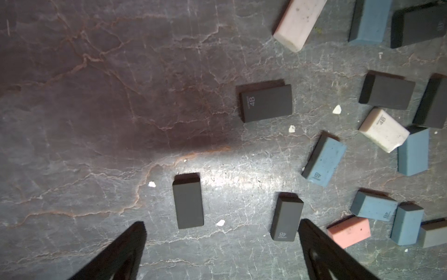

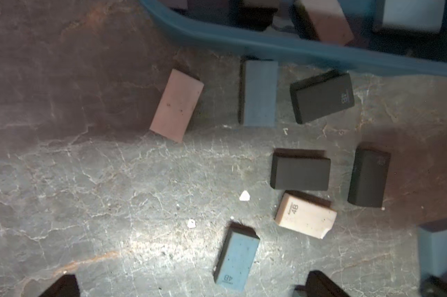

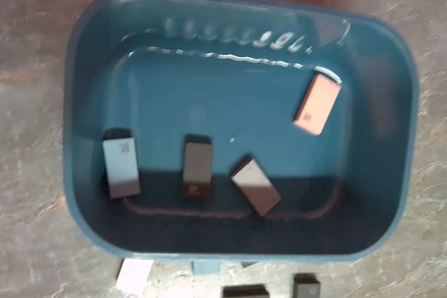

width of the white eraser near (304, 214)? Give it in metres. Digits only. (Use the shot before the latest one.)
0.025

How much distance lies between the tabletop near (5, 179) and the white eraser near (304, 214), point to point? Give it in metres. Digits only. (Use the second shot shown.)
0.231

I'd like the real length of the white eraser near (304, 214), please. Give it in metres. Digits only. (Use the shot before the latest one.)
0.047

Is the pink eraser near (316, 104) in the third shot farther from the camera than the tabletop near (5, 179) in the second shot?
yes

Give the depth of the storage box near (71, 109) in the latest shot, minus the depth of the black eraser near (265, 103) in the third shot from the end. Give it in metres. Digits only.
0.031

